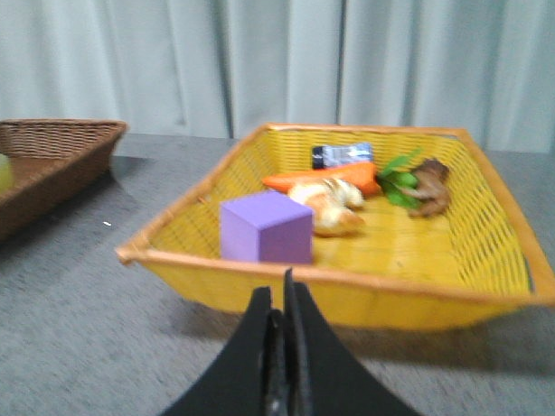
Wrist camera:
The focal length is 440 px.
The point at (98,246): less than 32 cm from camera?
no
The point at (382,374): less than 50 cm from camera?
yes
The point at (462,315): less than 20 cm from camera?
no
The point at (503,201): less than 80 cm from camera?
yes
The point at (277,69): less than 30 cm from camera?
no
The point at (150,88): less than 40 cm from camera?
no
